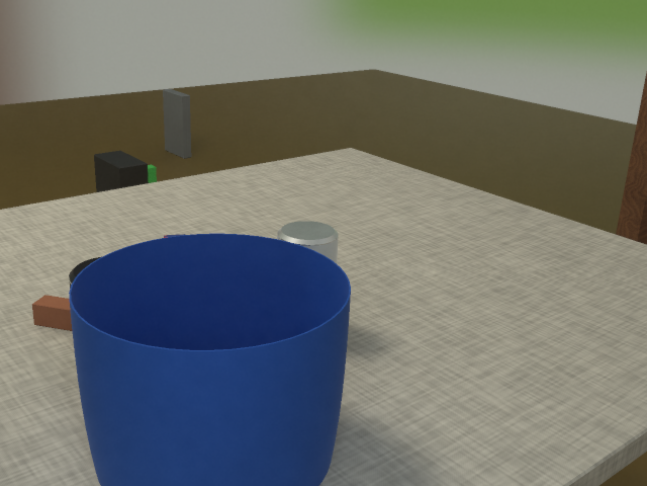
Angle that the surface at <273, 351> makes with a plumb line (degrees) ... 0°
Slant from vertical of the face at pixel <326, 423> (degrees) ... 4°
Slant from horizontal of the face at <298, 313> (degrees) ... 88°
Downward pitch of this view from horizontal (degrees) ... 21°
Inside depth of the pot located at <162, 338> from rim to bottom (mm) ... 150 millimetres
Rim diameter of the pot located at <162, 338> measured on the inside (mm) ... 216 millimetres
